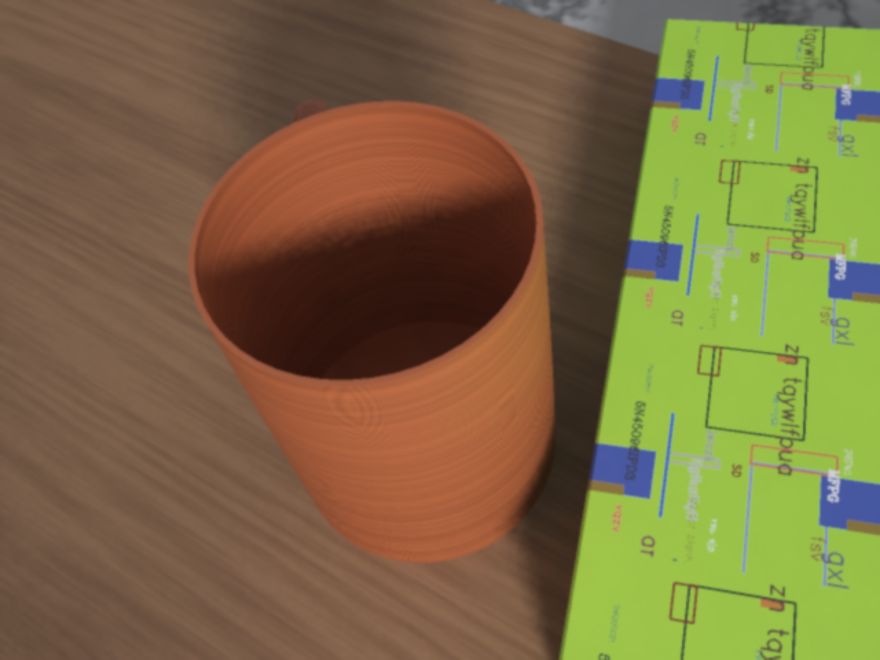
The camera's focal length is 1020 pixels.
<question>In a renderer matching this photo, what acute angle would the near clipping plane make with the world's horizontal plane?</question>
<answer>34 deg</answer>
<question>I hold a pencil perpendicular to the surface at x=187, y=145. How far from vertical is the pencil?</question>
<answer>0 deg</answer>
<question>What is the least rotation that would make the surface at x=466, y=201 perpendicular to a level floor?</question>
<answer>0 deg</answer>
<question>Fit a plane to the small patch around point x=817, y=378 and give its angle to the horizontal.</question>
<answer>0 deg</answer>
